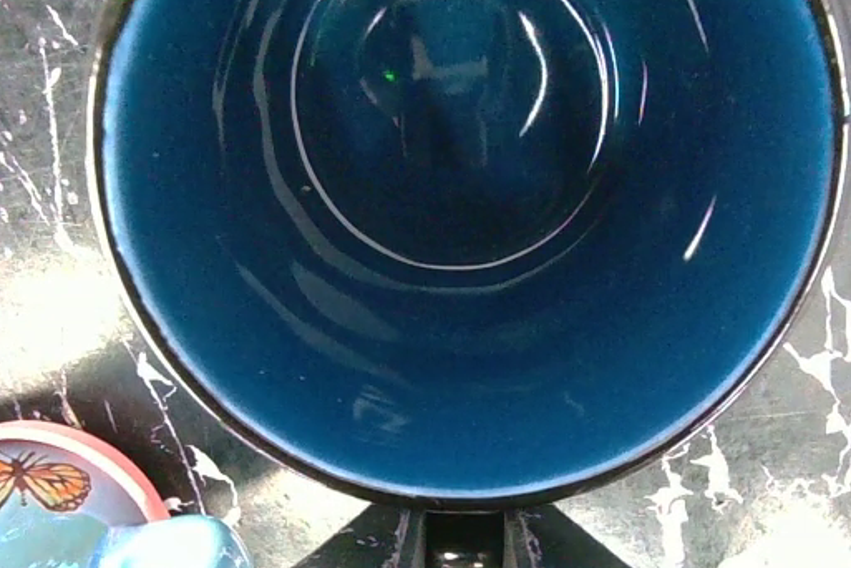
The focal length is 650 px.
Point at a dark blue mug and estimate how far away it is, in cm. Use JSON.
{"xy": [463, 236], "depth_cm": 15.4}
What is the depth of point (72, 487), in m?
0.178
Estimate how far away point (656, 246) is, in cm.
12.4
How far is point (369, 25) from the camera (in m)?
0.136
